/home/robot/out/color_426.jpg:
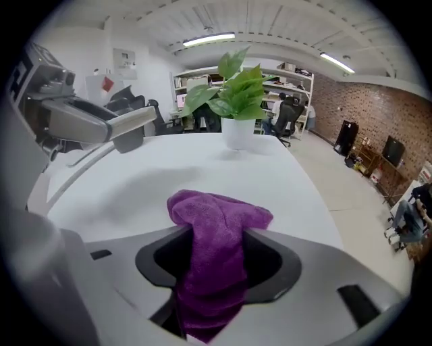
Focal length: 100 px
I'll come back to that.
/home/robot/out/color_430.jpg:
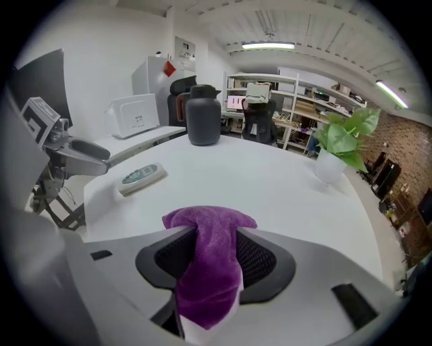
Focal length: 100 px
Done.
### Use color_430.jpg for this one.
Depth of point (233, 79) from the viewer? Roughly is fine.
2212 millimeters

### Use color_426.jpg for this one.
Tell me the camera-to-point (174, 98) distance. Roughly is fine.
2393 millimeters

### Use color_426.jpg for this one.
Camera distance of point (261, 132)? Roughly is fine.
2681 millimeters

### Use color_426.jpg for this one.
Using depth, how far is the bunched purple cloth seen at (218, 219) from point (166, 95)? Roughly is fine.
3180 millimeters

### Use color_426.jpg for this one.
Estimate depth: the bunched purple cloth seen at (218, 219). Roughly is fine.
97 millimeters

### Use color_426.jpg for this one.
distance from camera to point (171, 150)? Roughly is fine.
308 millimeters

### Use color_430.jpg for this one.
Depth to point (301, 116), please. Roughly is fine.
2095 millimeters

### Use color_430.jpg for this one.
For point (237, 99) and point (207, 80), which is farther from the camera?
point (237, 99)

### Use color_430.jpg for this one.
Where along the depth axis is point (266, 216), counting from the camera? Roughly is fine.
154 millimeters

